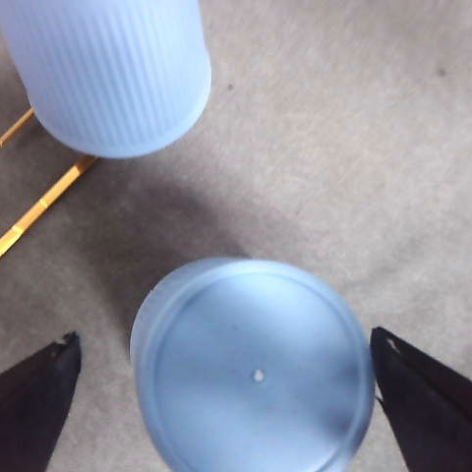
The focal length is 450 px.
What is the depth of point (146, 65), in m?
0.155
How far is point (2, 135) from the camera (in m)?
0.238
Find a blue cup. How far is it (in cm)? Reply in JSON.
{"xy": [115, 71], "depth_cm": 15.1}
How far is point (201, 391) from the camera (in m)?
0.099
